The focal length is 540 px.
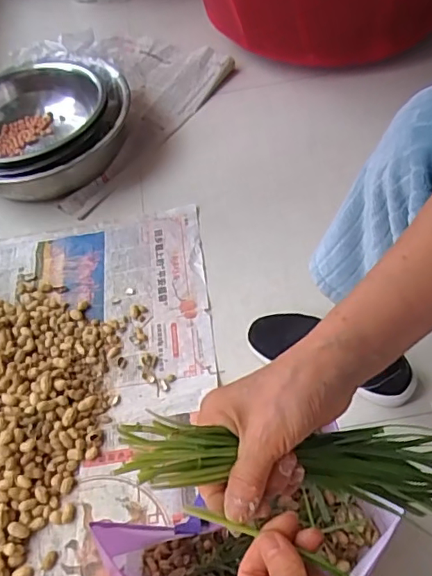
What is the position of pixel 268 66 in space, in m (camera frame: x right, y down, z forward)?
(0.122, -0.518, 1.233)

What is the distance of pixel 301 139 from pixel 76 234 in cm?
50.5

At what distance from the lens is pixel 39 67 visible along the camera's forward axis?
115.6 cm

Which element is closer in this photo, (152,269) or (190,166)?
(152,269)

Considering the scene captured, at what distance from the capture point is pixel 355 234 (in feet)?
1.81

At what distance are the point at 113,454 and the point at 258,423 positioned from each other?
1.722 ft

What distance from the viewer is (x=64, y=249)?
100.5 centimetres

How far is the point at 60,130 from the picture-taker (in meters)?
1.17

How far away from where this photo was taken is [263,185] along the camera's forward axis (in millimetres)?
1076

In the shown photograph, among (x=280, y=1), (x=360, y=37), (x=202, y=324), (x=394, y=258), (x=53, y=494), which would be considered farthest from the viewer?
(x=360, y=37)

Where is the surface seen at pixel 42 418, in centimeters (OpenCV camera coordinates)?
(-25.3, 18.9, 78.8)

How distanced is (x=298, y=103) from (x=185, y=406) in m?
0.71

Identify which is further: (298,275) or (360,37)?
(360,37)

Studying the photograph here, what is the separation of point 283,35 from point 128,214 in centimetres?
47.1

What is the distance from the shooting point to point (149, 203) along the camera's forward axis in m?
1.04

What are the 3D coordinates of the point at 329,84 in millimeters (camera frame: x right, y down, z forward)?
(255, -458, 1188)

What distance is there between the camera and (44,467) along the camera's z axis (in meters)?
0.76

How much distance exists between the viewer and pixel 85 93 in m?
1.14

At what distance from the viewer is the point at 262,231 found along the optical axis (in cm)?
101.6

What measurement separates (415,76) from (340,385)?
43.91 inches

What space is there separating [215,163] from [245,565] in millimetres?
882

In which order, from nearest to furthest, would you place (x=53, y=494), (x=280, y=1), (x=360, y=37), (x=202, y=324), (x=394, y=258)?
(x=394, y=258) → (x=53, y=494) → (x=202, y=324) → (x=280, y=1) → (x=360, y=37)

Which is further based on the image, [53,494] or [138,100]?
[138,100]
